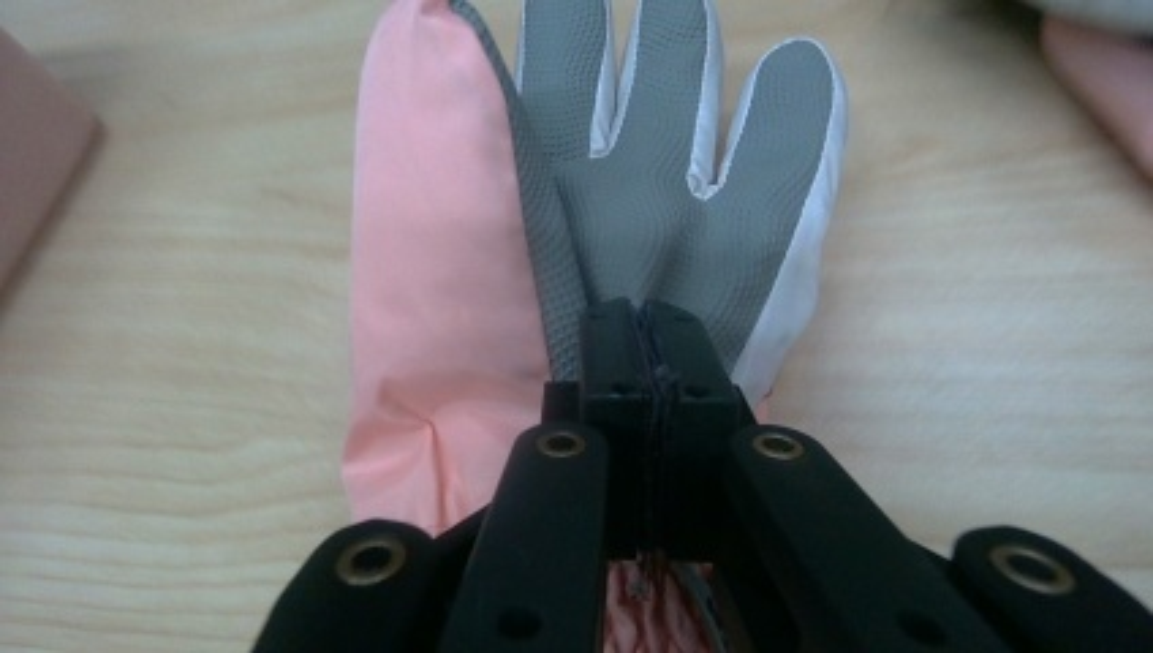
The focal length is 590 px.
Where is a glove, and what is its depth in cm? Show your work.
Pixel: (545, 202)
Endpoints: (354, 258), (814, 276)
Span in pixels = sqrt((814 - 354)**2 + (276 - 258)**2) = 460 px
Real span ~ 9.7 cm
Depth = focal length * real span / span in pixels = 590 * 9.7 / 460 = 12.4 cm
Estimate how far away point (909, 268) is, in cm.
15.1
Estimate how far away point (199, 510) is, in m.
0.164
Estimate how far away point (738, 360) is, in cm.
11.0
